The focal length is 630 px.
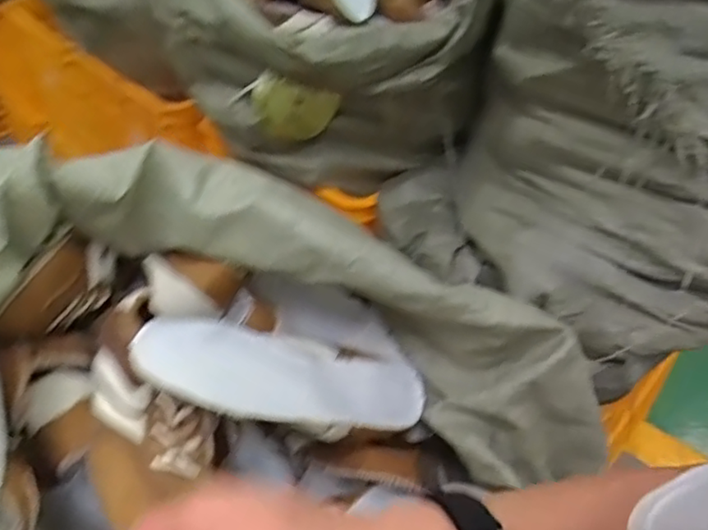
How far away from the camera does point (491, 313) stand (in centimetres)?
54.2

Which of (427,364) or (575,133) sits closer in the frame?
(427,364)

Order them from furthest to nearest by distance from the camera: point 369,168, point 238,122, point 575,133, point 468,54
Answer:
point 369,168 → point 238,122 → point 468,54 → point 575,133

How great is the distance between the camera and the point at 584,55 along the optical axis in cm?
64.7

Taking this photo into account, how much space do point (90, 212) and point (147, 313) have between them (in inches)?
4.12

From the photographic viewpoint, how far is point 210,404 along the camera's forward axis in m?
0.52

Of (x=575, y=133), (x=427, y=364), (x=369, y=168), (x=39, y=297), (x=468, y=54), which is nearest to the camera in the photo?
(x=39, y=297)

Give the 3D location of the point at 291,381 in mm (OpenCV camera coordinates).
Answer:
(-56, 104, 566)

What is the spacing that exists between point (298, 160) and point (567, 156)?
413mm

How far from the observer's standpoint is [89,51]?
53.08 inches

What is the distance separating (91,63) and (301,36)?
0.77 m

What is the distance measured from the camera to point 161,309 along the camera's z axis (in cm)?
59.3

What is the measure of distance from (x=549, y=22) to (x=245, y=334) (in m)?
0.46

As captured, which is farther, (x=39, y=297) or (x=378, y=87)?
(x=378, y=87)

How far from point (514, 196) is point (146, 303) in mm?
481

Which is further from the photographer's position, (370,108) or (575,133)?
(370,108)

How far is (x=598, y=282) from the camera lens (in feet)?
2.45

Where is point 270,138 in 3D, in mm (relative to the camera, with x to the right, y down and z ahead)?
(-124, -188, 934)

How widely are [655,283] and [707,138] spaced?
0.605 ft

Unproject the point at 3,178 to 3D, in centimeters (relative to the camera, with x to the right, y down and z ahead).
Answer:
(-24.9, -6.2, 44.8)

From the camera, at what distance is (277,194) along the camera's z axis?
56.6 cm

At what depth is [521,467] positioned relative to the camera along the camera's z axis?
0.57m

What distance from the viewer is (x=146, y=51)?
1233mm
